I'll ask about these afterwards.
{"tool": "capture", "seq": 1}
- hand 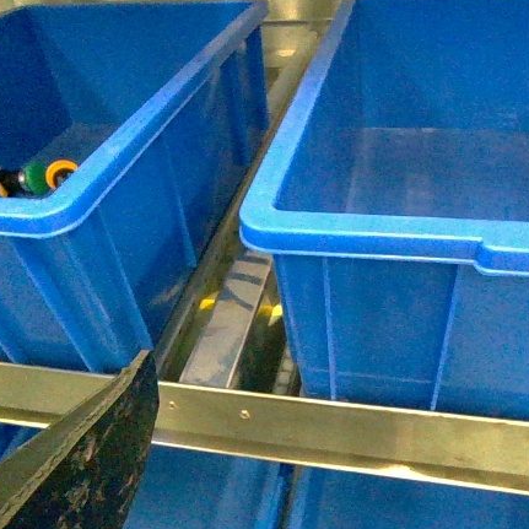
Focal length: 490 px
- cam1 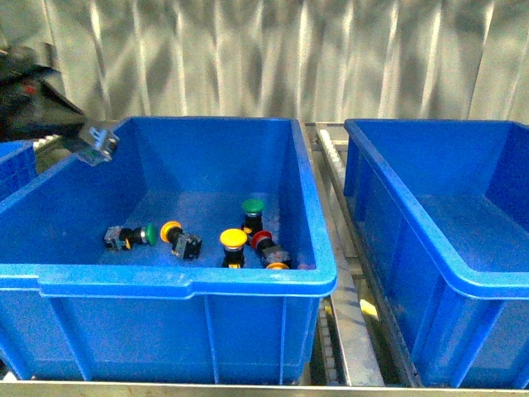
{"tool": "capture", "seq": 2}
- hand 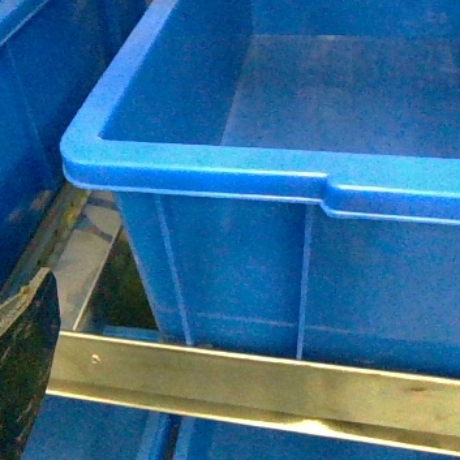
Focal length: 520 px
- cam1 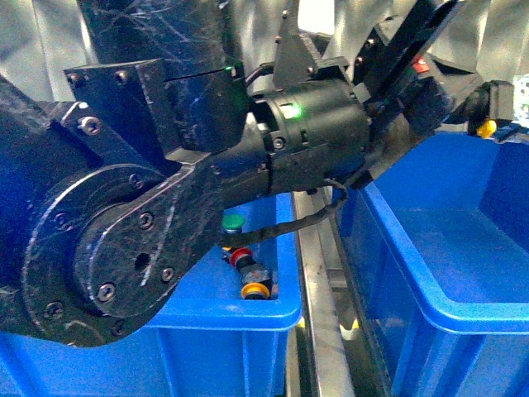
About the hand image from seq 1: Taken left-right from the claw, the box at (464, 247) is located 6 centimetres right.
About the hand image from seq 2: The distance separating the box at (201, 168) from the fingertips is 12 centimetres.
